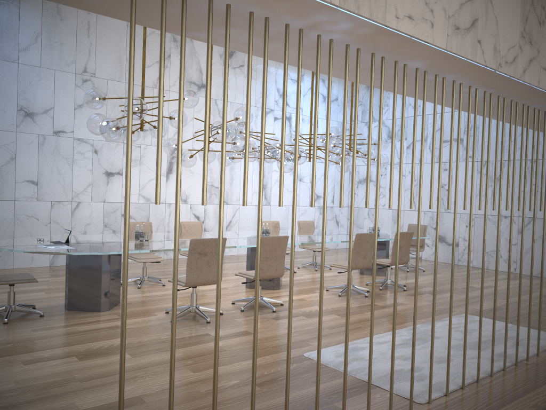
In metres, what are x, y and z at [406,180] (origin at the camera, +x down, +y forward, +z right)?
(-0.65, 12.72, 3.58)

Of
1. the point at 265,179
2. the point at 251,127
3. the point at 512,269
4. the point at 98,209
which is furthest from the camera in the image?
the point at 265,179

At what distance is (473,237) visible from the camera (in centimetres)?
1121

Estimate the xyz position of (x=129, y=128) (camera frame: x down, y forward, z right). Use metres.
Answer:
(-0.33, 2.02, -0.61)

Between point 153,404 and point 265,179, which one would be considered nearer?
point 153,404

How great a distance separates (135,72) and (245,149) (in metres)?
8.44

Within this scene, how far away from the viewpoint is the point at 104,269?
5.87m

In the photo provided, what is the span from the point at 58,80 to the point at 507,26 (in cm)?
811

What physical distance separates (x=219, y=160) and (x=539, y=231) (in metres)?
7.07

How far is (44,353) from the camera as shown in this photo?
14.2 ft

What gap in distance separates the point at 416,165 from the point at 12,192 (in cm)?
939

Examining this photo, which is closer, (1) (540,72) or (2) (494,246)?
(1) (540,72)

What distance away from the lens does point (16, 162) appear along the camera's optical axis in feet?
28.4

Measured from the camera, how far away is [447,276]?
969 cm

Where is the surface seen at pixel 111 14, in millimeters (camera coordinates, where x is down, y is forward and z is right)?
(-1061, 2639, -903)

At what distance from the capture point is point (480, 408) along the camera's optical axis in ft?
11.6

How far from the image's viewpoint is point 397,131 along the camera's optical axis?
13.0m

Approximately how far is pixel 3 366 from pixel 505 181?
10.2 meters

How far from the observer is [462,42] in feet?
10.3

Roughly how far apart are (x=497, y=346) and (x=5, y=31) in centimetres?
917

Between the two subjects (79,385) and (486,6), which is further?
(79,385)

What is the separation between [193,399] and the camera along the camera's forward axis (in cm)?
350

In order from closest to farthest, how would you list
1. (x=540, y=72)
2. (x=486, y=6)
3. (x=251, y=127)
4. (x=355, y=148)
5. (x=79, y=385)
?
1. (x=355, y=148)
2. (x=486, y=6)
3. (x=79, y=385)
4. (x=540, y=72)
5. (x=251, y=127)
